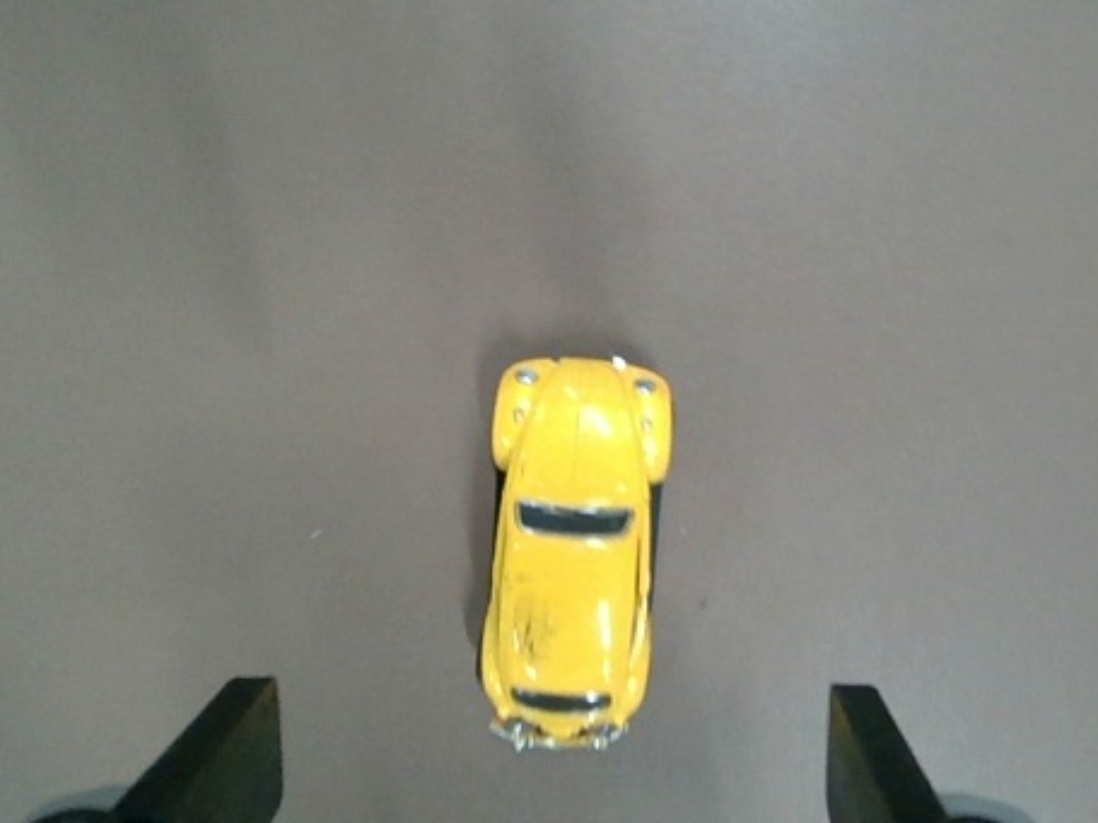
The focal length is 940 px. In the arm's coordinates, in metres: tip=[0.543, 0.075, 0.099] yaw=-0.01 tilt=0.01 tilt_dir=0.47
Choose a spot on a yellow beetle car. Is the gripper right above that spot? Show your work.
Yellow beetle car: at (582, 425)
Going straight down, the gripper lands at: (575, 573)
Gap right in the image ≈ 0.002 m
Gap up in the image ≈ 0.036 m
Image right, in the arm's axes = (cos(yaw), sin(yaw)) = (cos(-0.01), sin(-0.01)) = (1.000, -0.010)
Image up, in the arm's axes = (-sin(yaw), cos(yaw)) = (0.010, 1.000)
Move = gap right * image right + gap up * image up = 0.002 * (1.000, -0.010) + 0.036 * (0.010, 1.000) = (0.002, 0.036) m
Goal = tip + move = (0.543, 0.075) + (0.002, 0.036) = (0.545, 0.111) m
Length of the move = sqrt(0.002^2 + 0.036^2) = 0.036 m
Lined up (within 0.02 m)? 0.036 >= 0.02, so no
